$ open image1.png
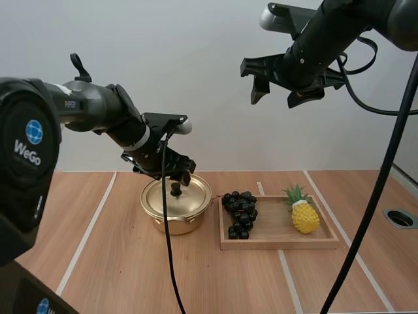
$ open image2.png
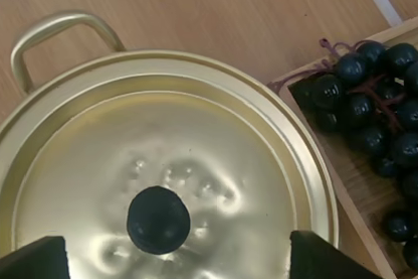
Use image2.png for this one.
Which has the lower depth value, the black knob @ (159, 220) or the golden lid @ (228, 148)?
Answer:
I'd say the black knob.
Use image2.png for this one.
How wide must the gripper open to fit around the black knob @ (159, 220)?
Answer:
I'd put it at 0.026 metres.
